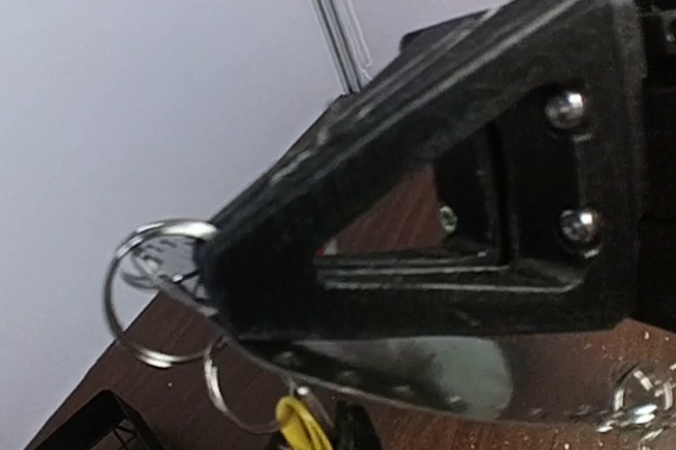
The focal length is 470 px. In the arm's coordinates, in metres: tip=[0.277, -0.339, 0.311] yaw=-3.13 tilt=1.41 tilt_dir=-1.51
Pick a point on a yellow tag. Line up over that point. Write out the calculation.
Yellow tag: pixel (303, 433)
Where the gripper would land: (323, 422)
Error right in the picture ≈ 0.000 m
Error up in the picture ≈ -0.008 m
Picture right, in the arm's axes = (cos(yaw), sin(yaw)) = (cos(-3.13), sin(-3.13)) = (-1.000, -0.012)
Picture up, in the arm's axes = (-sin(yaw), cos(yaw)) = (0.012, -1.000)
Move = error right × picture right + error up × picture up = 0.000 × (-1.000, -0.012) + (-0.008) × (0.012, -1.000) = (0.000, 0.008) m
Goal = tip + move = (0.277, -0.339) + (0.000, 0.008) = (0.277, -0.331) m
Distance to move = √(0.000² + 0.008²) = 0.008 m
Lined up before the move (within 0.02 m)? 0.008 < 0.02, so yes
